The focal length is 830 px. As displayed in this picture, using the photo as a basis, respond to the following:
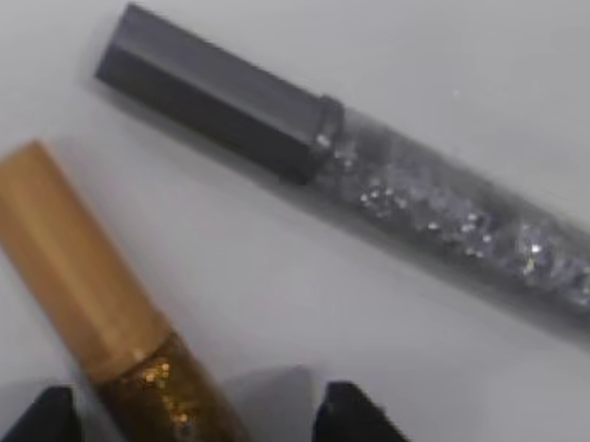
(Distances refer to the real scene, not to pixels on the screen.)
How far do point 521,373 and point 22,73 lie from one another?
0.091 meters

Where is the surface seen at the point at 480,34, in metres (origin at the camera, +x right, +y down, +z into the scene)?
(0.028, -0.028, 0.133)

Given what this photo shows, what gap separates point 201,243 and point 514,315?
52 millimetres

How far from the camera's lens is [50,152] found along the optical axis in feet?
0.385

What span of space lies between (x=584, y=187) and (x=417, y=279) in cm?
3.1

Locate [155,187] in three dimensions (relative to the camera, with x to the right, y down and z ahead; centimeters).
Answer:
(-2.1, -0.5, 12.2)

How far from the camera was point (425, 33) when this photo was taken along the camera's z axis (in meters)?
0.130

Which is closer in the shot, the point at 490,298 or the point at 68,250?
the point at 68,250

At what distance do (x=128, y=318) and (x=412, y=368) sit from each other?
5.0cm

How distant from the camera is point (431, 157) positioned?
12.2 cm

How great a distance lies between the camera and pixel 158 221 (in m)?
0.123

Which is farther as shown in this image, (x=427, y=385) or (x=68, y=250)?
(x=427, y=385)

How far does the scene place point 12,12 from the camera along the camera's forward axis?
0.376 ft

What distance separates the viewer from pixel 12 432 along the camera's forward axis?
9.7 cm

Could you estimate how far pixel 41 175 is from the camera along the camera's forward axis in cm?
10.7

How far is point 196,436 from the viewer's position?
4.30 inches

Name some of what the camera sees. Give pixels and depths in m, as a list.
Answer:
- silver glue pen [453, 225]: 0.121 m
- gold glitter colored glue pen [145, 386]: 0.107 m
